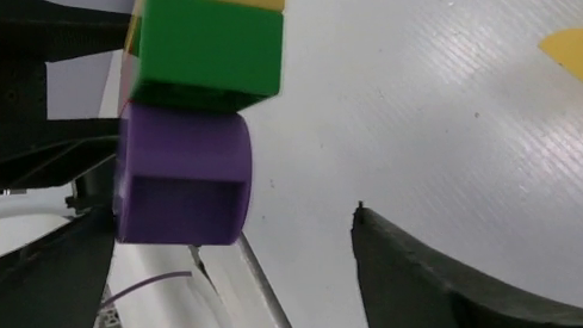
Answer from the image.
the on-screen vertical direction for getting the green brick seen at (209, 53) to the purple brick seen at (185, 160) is down
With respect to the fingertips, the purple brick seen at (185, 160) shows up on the left side of the frame.
